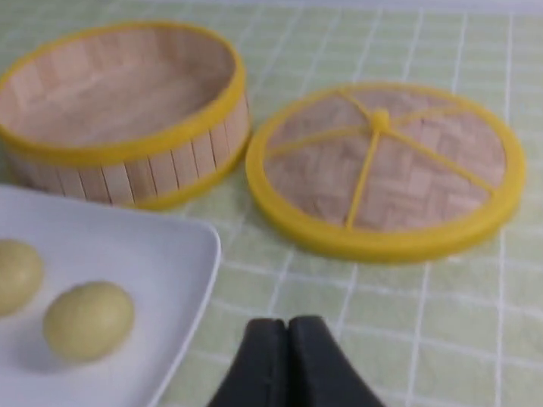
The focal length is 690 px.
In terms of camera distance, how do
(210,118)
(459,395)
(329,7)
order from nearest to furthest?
(459,395), (210,118), (329,7)

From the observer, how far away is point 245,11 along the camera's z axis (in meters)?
0.875

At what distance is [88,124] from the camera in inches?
23.95

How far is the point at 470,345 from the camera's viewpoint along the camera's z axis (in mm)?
438

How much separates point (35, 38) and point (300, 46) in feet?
1.099

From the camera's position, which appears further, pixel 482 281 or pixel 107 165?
pixel 107 165

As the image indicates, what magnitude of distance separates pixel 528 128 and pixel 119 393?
42.6 centimetres

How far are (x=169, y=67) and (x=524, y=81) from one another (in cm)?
35.5

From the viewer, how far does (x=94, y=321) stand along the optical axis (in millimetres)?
421

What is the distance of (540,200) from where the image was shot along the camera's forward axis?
545 millimetres

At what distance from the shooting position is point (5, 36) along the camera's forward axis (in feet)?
2.828

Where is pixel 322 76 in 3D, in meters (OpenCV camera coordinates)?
(0.055, -0.135, 0.728)

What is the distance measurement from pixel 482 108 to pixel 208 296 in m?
0.312

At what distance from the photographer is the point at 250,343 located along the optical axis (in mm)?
105

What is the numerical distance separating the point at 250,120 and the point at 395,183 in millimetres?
170

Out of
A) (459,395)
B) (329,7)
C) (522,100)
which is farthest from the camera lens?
(329,7)

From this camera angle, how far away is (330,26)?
2.700 feet

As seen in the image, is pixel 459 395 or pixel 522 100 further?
pixel 522 100

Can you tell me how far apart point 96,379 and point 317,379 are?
14.36 inches

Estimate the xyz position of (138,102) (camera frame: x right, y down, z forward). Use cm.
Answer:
(-12.5, -9.5, 64.1)

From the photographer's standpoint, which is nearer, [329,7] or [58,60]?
[58,60]

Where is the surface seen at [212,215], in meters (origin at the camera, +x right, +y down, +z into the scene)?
(-0.048, 0.010, 0.557)

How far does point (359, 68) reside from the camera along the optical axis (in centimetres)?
73.8
